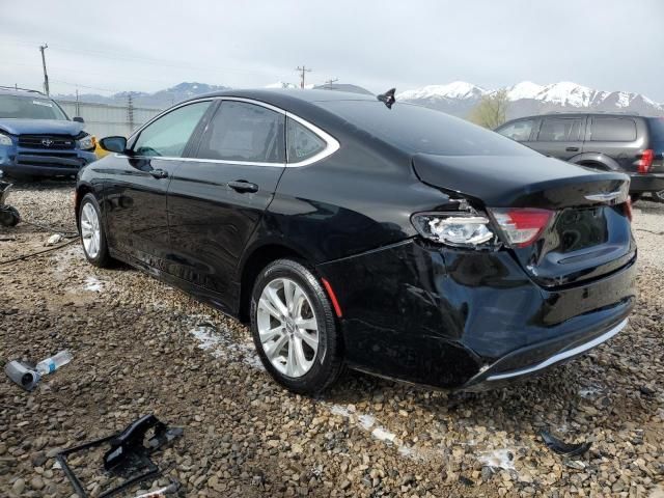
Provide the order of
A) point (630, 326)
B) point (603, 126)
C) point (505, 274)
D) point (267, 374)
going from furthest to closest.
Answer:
point (603, 126), point (630, 326), point (267, 374), point (505, 274)

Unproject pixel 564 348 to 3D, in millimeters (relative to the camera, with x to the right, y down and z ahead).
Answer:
(981, 417, 2162)

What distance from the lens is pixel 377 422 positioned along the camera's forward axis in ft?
8.23

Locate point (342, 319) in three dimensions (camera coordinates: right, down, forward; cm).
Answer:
(5, 32, 236)

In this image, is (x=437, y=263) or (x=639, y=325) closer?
(x=437, y=263)

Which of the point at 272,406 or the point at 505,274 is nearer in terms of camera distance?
the point at 505,274

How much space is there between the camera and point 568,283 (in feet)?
6.99

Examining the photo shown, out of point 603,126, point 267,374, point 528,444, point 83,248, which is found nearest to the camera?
point 528,444

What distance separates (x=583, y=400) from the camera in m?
2.74

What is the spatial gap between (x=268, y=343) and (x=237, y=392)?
11.9 inches

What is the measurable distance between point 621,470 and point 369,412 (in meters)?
1.13

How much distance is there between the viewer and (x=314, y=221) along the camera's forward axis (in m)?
2.42

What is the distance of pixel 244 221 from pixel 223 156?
0.56 m

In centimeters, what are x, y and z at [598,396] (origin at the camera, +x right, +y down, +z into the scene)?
(144, 80, 279)

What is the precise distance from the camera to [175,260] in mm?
3479

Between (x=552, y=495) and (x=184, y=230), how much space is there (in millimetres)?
2502

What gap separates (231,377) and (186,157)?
4.88 feet

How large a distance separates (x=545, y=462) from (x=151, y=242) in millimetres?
2860

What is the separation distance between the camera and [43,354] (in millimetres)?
3039

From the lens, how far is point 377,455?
2268 mm

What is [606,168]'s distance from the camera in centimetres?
905

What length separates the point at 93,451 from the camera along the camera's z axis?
87.0 inches
